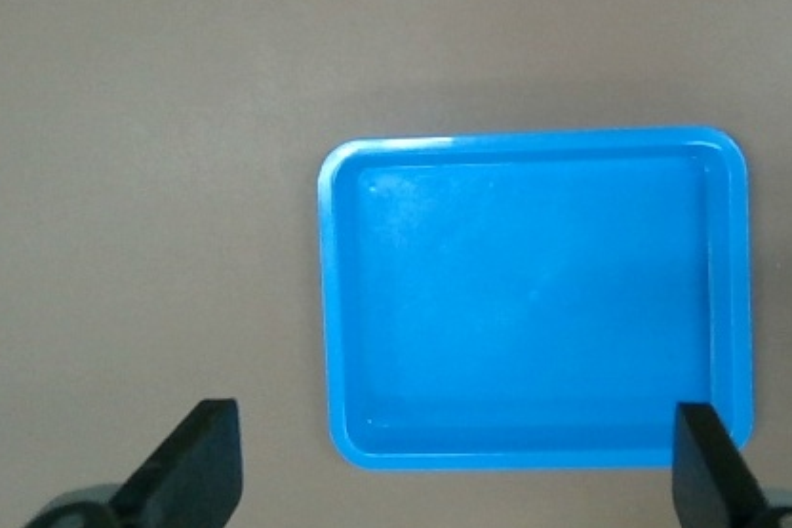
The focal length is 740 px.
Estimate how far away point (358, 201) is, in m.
0.606
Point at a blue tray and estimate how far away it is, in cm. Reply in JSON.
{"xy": [532, 290], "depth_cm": 60.3}
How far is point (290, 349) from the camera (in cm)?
61.7
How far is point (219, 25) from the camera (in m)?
0.614
